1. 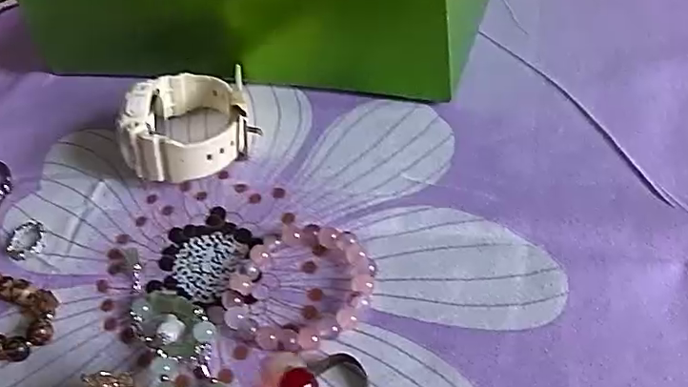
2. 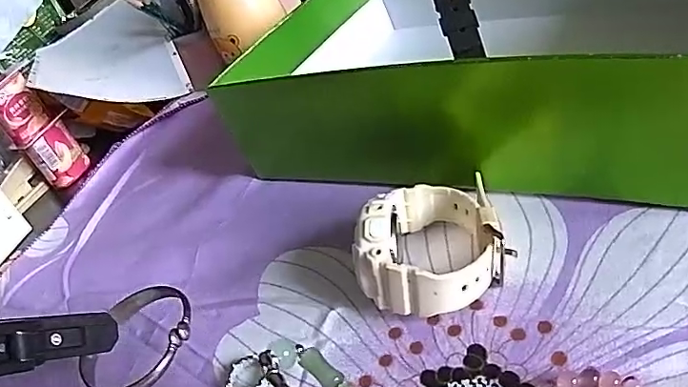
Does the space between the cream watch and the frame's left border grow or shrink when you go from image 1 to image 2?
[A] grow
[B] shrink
A
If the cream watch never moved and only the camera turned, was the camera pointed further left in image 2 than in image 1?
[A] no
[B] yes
B
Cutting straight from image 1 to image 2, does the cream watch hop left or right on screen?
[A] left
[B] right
B
